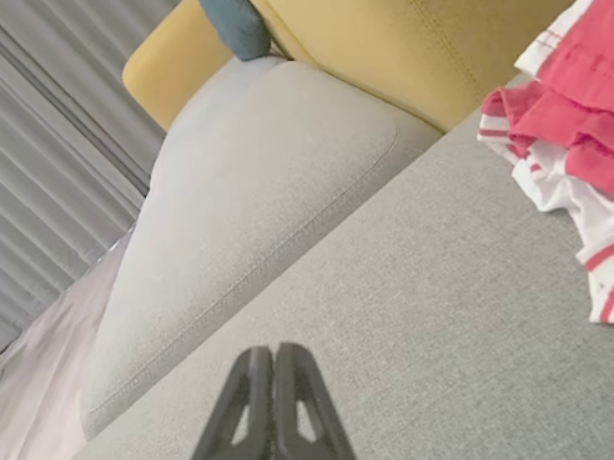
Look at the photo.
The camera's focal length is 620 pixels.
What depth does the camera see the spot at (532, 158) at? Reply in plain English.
Close to 11.1 inches.

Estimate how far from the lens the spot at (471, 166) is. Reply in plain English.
The depth is 15.0 inches.

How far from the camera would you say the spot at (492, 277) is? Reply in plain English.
It's roughly 10.9 inches from the lens.

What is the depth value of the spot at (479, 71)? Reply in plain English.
It's 23.4 inches away.

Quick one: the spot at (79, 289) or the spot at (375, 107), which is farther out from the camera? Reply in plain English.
The spot at (79, 289), I'd say.

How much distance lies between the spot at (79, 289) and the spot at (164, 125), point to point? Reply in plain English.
Approximately 51.1 inches.

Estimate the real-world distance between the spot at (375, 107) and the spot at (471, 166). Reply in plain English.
About 16.3 inches.

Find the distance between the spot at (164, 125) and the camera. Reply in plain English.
I'd say 116.3 inches.

